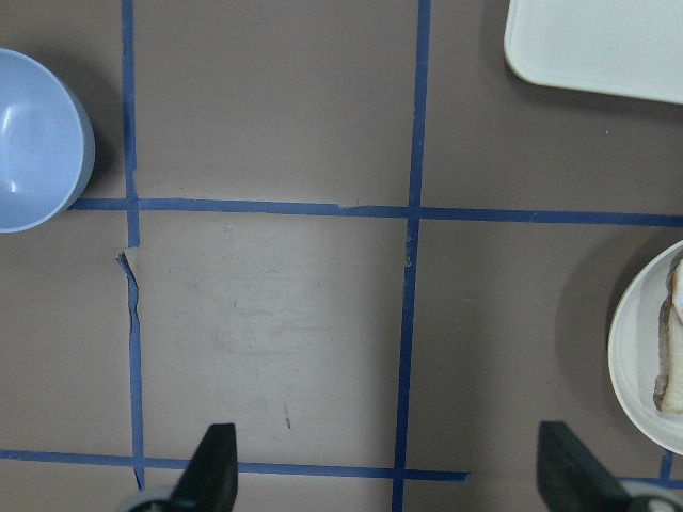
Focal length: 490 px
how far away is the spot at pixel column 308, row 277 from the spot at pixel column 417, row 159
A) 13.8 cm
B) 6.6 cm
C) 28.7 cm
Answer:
A
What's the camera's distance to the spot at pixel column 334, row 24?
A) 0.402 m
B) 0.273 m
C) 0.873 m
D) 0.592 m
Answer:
A
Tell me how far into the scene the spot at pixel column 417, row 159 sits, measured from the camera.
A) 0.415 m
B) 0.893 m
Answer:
A
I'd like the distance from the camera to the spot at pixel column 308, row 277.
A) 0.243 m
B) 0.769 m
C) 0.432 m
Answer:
C
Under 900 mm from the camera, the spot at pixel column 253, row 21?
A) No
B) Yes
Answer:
B
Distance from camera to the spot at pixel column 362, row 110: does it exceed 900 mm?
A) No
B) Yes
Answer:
A
